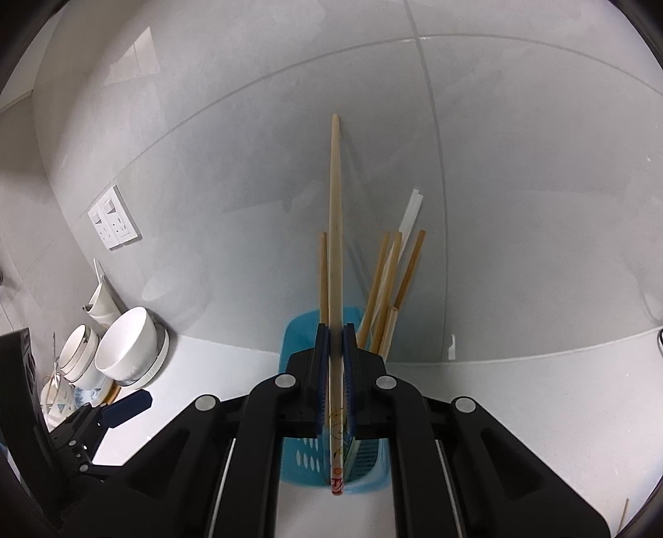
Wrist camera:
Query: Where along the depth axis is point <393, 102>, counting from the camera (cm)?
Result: 13.3 cm.
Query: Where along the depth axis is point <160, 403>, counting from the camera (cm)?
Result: 32.4 cm.
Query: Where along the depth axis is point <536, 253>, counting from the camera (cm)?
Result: 16.7 cm.
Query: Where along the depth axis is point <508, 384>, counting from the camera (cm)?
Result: 23.5 cm.
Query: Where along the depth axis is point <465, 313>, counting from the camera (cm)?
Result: 22.7 cm.
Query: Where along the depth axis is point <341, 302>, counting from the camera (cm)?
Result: 12.9 cm.
